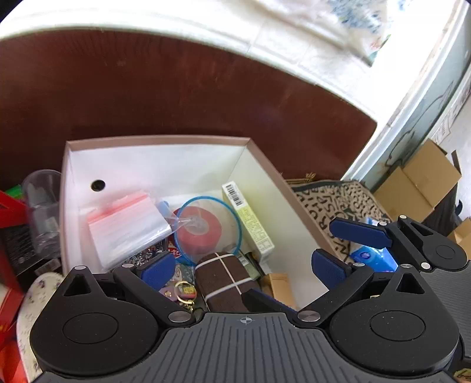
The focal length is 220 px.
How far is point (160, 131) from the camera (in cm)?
25.5
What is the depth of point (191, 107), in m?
0.253
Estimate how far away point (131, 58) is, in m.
0.167
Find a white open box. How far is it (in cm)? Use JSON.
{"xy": [153, 160], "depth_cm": 26.7}
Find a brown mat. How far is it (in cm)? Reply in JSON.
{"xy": [326, 200], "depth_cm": 52.7}
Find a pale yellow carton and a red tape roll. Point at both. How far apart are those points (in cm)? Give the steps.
Pale yellow carton: at (249, 221), depth ~ 29.4 cm
Red tape roll: at (200, 232), depth ~ 28.3 cm
Difference in the image plane ~ 6.6 cm
Depth difference = 29.4 - 28.3 = 1.1 cm
Total distance = sqrt(difference in the image plane**2 + depth difference**2) = sqrt(6.6**2 + 1.1**2) = 6.7 cm
